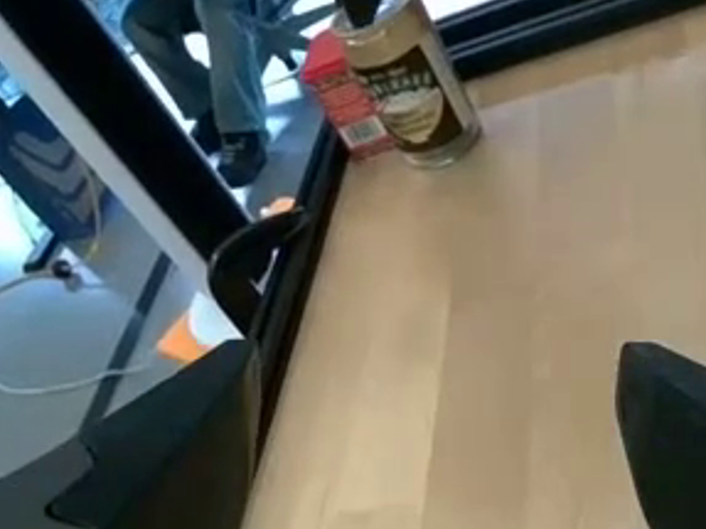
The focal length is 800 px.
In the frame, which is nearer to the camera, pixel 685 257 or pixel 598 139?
pixel 685 257

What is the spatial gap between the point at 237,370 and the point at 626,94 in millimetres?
446

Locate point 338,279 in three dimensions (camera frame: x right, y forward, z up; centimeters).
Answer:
(-1.0, 49.7, -0.9)

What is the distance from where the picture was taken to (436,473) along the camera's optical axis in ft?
1.197

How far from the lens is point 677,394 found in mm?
88

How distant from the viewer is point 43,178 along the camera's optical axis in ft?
8.761

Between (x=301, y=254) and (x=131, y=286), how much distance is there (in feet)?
6.624

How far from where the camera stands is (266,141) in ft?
8.511

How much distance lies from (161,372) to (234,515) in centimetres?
201.7

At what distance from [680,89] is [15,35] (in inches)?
38.30

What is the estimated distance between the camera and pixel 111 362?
85.66 inches

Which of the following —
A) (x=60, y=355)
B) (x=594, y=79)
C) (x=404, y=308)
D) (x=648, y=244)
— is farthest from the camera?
(x=60, y=355)

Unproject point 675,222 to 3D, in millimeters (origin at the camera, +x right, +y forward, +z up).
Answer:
(161, 400, 21)

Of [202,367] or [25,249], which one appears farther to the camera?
[25,249]

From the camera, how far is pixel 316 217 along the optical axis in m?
0.535

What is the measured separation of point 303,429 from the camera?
1.386ft

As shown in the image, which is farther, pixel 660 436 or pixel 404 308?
pixel 404 308

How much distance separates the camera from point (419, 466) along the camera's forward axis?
0.371 meters

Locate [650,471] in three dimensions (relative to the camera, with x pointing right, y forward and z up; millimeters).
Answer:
(35, 95, -24)

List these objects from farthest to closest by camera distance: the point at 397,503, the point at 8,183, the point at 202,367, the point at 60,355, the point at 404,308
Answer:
the point at 8,183 → the point at 60,355 → the point at 404,308 → the point at 397,503 → the point at 202,367

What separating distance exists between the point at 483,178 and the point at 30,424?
6.492 ft

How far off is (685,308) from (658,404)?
0.292 metres

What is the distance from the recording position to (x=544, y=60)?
553 mm
